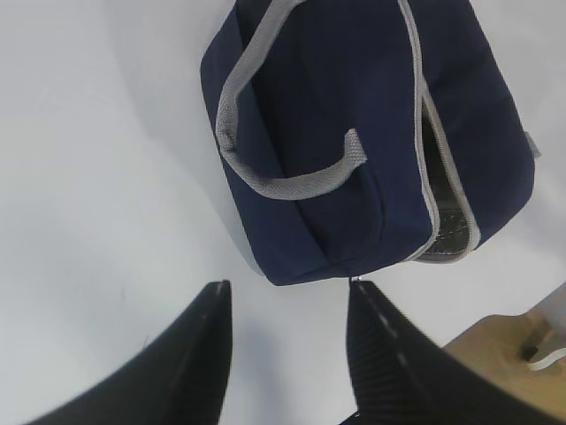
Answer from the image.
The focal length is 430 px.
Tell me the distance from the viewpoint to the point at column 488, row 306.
About 49.9 centimeters.
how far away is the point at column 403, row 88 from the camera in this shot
About 24.2 centimeters.
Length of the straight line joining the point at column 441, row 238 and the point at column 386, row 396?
About 26.4 centimeters.
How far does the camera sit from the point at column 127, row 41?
About 41.8 centimeters.
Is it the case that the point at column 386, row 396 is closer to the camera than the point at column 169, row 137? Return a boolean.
True
